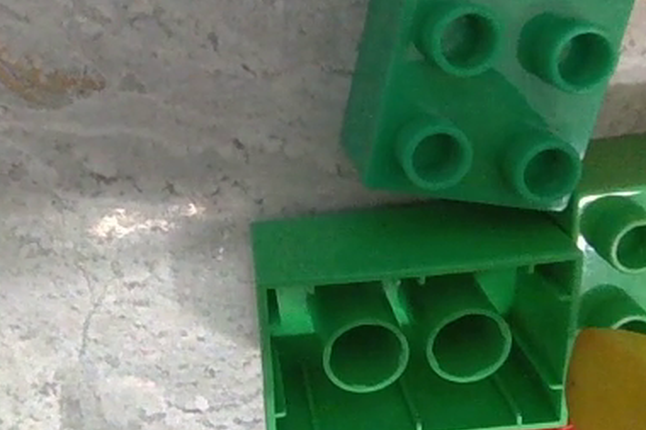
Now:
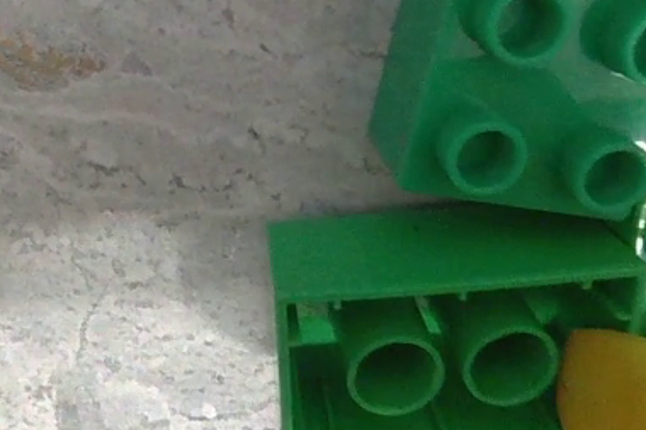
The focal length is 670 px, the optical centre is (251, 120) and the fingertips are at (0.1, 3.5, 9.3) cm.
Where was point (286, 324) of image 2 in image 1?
[267, 308]
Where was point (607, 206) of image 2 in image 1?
[545, 198]
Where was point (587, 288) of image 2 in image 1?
[531, 271]
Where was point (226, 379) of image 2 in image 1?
[218, 373]
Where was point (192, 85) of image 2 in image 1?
[183, 102]
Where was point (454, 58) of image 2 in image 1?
[407, 71]
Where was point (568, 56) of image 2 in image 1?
[505, 68]
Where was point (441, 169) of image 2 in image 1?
[399, 167]
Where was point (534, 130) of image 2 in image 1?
[478, 132]
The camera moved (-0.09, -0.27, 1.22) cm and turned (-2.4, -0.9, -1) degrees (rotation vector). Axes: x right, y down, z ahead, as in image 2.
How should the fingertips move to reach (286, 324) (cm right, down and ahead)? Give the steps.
Same point in image 1: (267, 308)
Lens distortion: small
With the camera's turn undone = (267, 308) rotated by (2.4, 0.9, 1) degrees = (274, 278)
Disparity in y = 278 − 324 = -46 px
Pixels from centre = 278 − 120 = 158 px
Depth = (focal length × move down − pixels from centre × move ahead) ÷ disparity = (670 × (-0.27) − 158 × 1.22) ÷ (-46) = (-180.9 − 192.76) ÷ (-46) = -373.66 ÷ (-46) = 8.1 cm
Right of the camera = (x − centre x) × depth ÷ focal length = (286 − 251) × 8.1 ÷ 670 = 0.4 cm
Down from the camera = (y − centre y) × depth ÷ focal length = (324 − 120) × 8.1 ÷ 670 = 2.5 cm
From the fingertips = (right, down, depth) − fingertips = (0.4, 2.5, 8.1) − (0.1, 3.5, 9.3) = (0.3, -1.0, -1.2) cm
Between the fingers? maybe
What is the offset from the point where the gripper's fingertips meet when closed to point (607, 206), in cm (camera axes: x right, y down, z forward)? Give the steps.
Same point in image 1: (545, 198)
Lens distortion: small
With the camera's turn undone = (545, 198) rotated by (2.4, 0.9, 1) degrees = (555, 175)
Disparity in x = 555 − 607 = -52 px
Pixels from centre = 555 − 251 = 304 px
Depth = (focal length × move right − pixels from centre × move ahead) ÷ disparity = (670 × (-0.09) − 304 × 1.22) ÷ (-52) = (-60.3 − 370.88) ÷ (-52) = -431.18 ÷ (-52) = 8.3 cm
Right of the camera = (x − centre x) × depth ÷ focal length = (607 − 251) × 8.3 ÷ 670 = 4.4 cm
Down from the camera = (y − centre y) × depth ÷ focal length = (206 − 120) × 8.3 ÷ 670 = 1.1 cm
From the fingertips = (right, down, depth) − fingertips = (4.4, 1.1, 8.3) − (0.1, 3.5, 9.3) = (4.3, -2.4, -1.0) cm
Between the fingers? no
